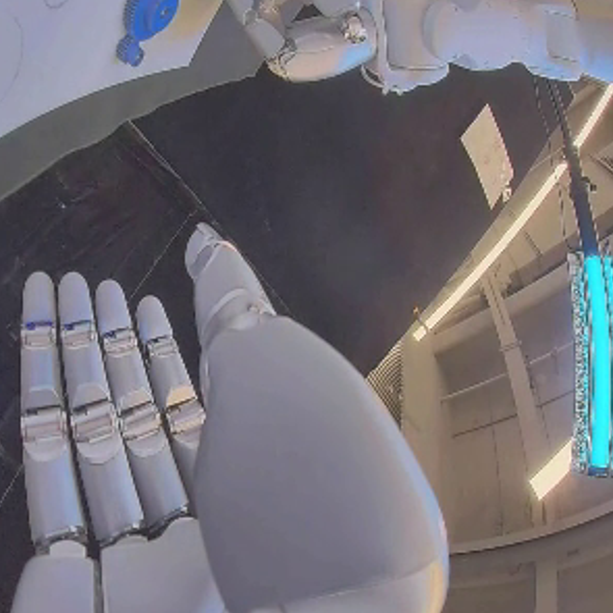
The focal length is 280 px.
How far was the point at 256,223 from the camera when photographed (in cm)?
94.9

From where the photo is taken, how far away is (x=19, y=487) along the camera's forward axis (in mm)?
330

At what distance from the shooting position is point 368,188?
3.208 feet

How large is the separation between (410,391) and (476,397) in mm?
1176

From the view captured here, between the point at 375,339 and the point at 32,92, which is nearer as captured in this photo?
the point at 32,92

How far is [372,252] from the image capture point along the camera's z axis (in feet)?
3.447

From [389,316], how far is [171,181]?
92.2 cm

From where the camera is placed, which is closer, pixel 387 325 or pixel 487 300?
pixel 387 325

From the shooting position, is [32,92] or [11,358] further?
[11,358]

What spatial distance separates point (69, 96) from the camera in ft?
0.513

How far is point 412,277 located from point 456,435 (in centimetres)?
235.3

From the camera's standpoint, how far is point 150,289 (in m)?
0.707

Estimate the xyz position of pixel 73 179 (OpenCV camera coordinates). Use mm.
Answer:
(-610, -303, 557)

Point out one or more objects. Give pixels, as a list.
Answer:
- gear (148, 5)

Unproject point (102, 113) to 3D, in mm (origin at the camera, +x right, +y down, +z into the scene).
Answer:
(-203, -174, 218)

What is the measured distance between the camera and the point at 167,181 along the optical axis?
816mm

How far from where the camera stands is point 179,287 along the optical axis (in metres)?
0.788

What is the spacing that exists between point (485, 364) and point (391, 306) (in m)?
2.201
